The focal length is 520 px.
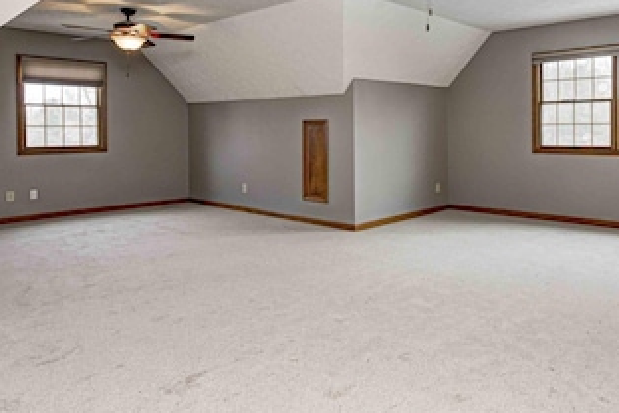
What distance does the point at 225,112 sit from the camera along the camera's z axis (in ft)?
25.9

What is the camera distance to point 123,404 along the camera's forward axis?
2.58 m

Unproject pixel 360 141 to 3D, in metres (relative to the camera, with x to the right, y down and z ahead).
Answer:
(0.61, -0.76, 5.95)

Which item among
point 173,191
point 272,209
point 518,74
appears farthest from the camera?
point 173,191

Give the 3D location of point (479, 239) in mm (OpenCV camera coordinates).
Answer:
(1791, 331, 5333)

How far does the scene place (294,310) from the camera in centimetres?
359

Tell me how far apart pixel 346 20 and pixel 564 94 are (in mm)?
2929

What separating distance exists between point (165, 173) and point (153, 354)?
5.72 meters

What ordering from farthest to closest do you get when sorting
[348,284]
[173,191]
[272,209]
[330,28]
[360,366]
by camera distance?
[173,191]
[272,209]
[330,28]
[348,284]
[360,366]

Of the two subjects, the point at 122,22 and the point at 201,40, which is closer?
the point at 122,22

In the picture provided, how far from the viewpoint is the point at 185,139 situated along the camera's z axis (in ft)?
28.4

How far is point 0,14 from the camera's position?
11.7ft

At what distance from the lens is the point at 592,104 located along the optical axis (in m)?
5.58

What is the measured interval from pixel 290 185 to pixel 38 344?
12.8 feet

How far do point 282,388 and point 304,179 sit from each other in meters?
4.23

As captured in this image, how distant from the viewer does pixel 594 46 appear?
5318mm

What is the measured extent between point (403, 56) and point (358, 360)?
13.3ft

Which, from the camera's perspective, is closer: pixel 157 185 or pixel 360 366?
pixel 360 366

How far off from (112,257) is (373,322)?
295 cm

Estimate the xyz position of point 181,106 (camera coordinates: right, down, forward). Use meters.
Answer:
(-1.96, -1.64, 8.54)

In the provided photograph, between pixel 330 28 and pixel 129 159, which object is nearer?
pixel 330 28

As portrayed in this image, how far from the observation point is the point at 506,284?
384 centimetres

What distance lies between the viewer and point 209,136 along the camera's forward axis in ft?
27.0
